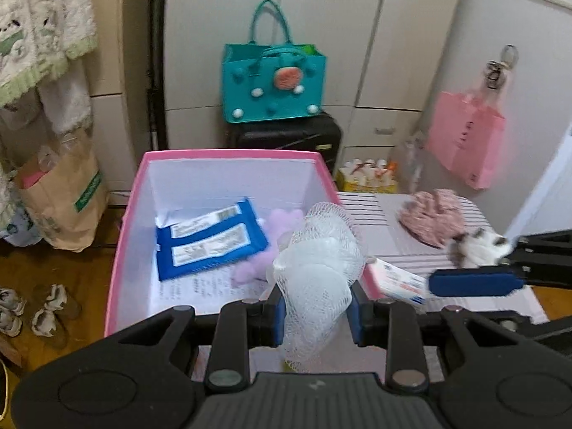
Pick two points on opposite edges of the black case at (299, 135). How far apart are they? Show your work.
Real size ≈ 29.5 cm
Edge pixels: (246, 122), (339, 145)
Size in the image = √((339 − 246)² + (145 − 122)²) = 96 px
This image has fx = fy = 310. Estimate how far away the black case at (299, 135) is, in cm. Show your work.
Depth = focal length × real size ÷ size in the image = 310 × 29.5 ÷ 96 = 95.3 cm
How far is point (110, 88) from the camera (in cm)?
84.8
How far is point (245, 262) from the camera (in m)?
0.333
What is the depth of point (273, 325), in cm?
10.5
